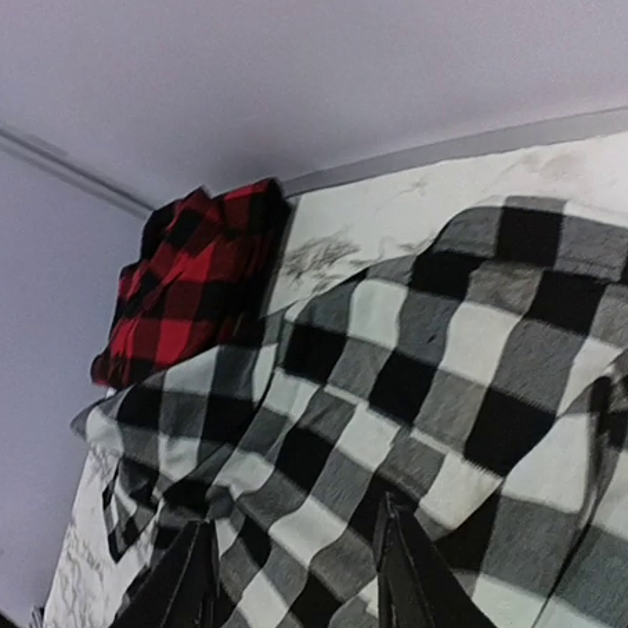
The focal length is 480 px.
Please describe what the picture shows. The picture shows a large black-and-white checked fabric lying rumpled beside a smaller red-and-black checked fabric, with two dark gripper fingers at the lower edge.
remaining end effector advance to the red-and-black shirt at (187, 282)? 12.5 inches
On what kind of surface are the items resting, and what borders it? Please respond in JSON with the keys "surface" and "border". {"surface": "white with grey marble-like veining", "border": "plain pale grey-lilac walls or panels"}
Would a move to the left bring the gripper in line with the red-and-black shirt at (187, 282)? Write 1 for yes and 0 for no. 1
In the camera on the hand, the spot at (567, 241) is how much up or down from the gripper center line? Up 0.9 inches
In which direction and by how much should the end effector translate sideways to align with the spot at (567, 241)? Right 5.7 inches
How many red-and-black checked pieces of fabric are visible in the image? There is one red-and-black checked piece of fabric visible.
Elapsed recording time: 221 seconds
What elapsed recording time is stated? The stated elapsed recording time is 221 seconds.
